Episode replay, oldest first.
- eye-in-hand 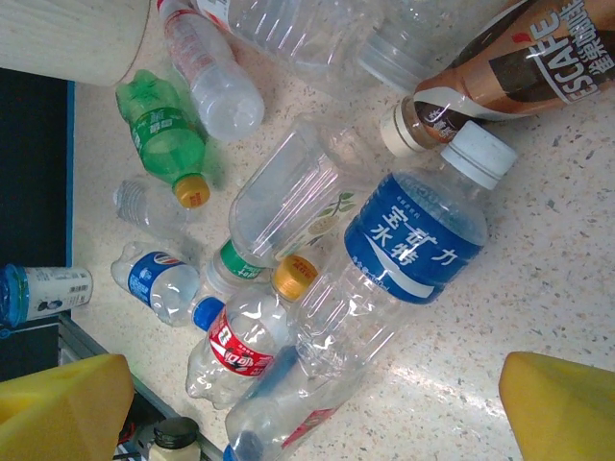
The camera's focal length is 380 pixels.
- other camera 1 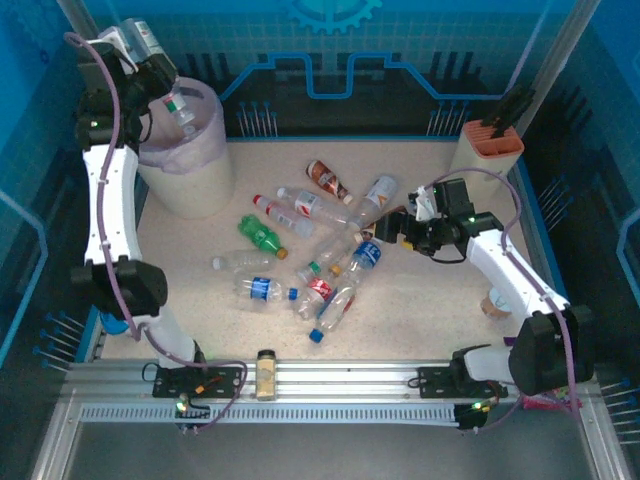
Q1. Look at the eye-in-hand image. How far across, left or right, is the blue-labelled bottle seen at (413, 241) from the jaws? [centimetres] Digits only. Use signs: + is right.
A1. 4.7

